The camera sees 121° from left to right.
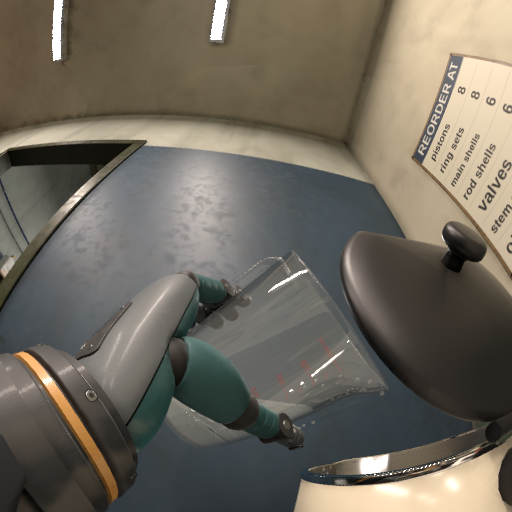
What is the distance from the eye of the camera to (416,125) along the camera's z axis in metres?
0.673

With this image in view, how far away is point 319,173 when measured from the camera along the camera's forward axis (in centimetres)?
96.3

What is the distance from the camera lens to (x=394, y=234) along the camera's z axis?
73.7 cm

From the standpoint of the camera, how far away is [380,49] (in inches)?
34.05

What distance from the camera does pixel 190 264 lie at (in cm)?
51.0

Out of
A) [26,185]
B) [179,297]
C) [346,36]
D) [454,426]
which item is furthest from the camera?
[26,185]

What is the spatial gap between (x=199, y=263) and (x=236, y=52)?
1.322m

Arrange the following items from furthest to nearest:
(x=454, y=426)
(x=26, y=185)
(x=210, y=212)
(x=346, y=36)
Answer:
(x=26, y=185)
(x=346, y=36)
(x=210, y=212)
(x=454, y=426)

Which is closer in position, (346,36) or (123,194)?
(123,194)

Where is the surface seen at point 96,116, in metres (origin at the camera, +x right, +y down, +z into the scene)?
(-1.177, -1.030, 1.313)

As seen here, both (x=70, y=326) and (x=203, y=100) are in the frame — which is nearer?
(x=70, y=326)

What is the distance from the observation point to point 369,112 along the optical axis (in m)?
1.059

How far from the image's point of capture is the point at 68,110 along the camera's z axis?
1241 millimetres

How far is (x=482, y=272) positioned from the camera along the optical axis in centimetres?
8.8

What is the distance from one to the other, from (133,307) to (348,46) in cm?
163.4

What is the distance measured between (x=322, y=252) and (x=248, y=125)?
1092mm

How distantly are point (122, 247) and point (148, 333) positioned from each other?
1.672 feet

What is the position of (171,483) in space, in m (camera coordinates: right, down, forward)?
(-0.118, 0.319, 0.219)

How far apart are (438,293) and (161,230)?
0.588m

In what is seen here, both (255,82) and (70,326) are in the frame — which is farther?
(255,82)

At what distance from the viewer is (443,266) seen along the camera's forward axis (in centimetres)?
8.6

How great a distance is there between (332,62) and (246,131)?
0.693 metres

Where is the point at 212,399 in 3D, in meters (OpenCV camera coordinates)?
(-0.018, 0.060, 0.088)
